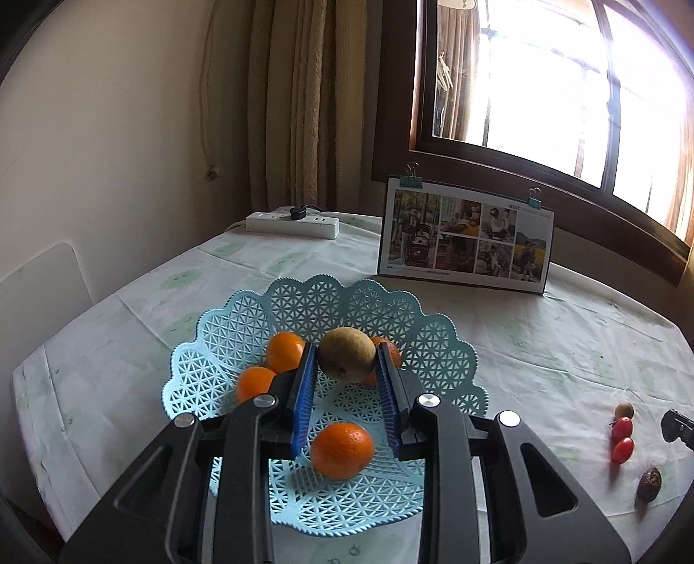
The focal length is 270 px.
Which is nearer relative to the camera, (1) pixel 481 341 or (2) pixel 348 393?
(2) pixel 348 393

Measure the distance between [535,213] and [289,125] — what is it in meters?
0.688

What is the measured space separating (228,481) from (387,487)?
11.7 cm

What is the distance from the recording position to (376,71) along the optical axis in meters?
0.640

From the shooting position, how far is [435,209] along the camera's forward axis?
0.354 m

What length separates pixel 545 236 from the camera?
1.121ft

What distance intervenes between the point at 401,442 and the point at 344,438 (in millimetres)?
82

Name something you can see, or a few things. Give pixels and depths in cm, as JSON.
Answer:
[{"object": "light-blue lattice basket", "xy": [438, 343], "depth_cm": 20.6}, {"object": "round brown fruit", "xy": [346, 354], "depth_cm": 11.4}, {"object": "clipped photo board", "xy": [466, 237], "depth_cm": 35.8}, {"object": "white power strip", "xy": [293, 224], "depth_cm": 49.0}]

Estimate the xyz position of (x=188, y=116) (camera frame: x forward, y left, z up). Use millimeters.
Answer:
(545, 438, 470)

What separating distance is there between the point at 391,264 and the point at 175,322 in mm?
295

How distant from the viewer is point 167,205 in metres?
0.596

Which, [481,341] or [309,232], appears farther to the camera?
[309,232]

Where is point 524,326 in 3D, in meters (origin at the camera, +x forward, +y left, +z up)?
(0.292, -0.239, -0.056)

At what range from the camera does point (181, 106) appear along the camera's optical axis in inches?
20.04

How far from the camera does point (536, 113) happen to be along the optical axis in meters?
0.620

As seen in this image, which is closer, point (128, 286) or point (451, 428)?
point (451, 428)

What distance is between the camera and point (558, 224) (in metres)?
0.595

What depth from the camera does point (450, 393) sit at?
6.72 inches
